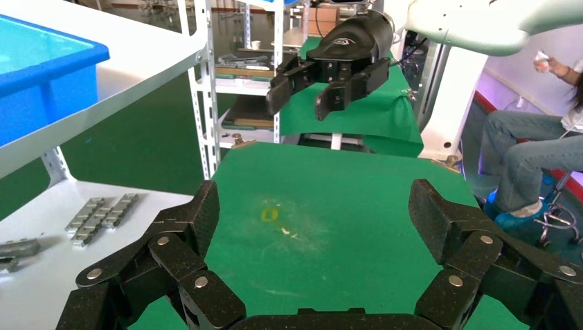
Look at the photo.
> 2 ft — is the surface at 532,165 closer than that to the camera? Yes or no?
No
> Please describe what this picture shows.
The picture shows a view past black gripper fingers toward a green work surface, with another robotic arm and gripper above it, white shelving holding a blue bin and metallic parts on the left, and a seated person at the right edge.
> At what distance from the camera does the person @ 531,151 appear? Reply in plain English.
The z-distance from the camera to the person @ 531,151 is 4.9 ft.
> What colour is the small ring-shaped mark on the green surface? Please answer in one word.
Yellow
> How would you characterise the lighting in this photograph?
The scene is brightly and fairly evenly lit.
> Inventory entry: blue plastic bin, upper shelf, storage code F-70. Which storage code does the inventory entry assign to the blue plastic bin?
The storage code assigned to the blue plastic bin is F-70.
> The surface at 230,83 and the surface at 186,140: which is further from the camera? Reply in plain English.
Of the two, the surface at 230,83 and the surface at 186,140, the farther is the surface at 186,140.
